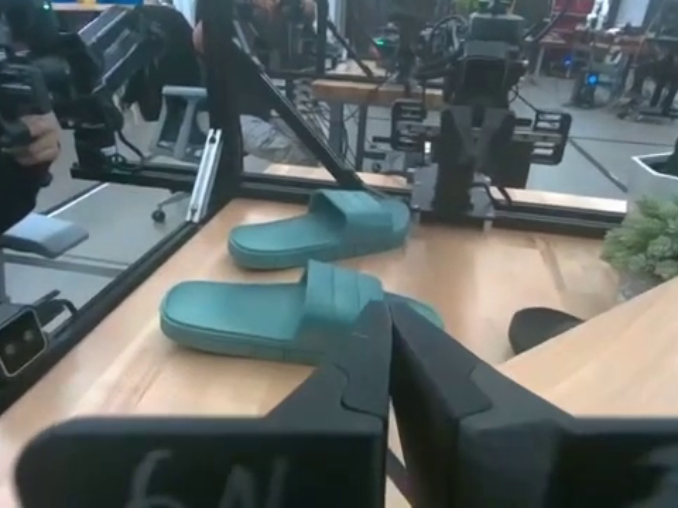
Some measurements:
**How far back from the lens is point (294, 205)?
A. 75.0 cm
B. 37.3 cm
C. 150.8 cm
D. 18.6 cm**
A

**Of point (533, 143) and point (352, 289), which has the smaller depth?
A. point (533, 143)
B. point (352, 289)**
B

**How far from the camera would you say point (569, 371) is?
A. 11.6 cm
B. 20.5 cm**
B

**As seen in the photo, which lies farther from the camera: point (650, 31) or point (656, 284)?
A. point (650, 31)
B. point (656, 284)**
A

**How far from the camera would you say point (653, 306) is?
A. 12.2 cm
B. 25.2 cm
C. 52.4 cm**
B

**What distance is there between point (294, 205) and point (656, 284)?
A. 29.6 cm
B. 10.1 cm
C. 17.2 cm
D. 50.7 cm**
D

